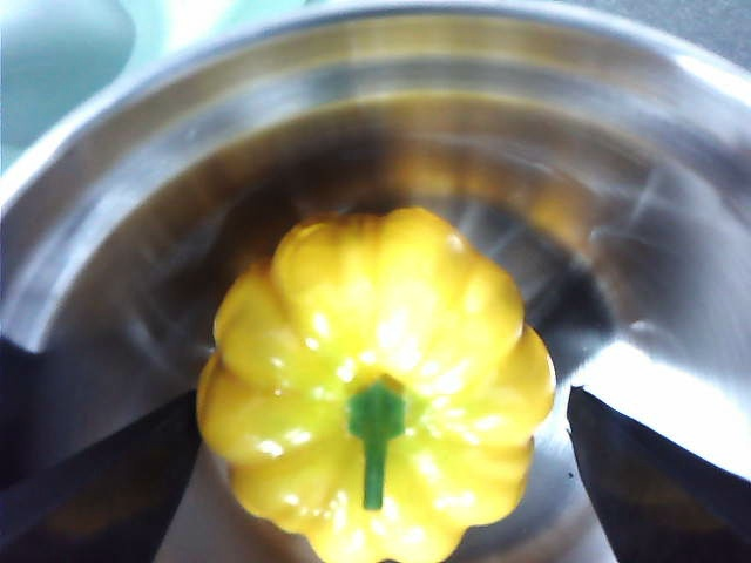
(1) Sideways distance, fingertips to the pumpkin @ (376, 375)?
Solution: 0.003 m to the left
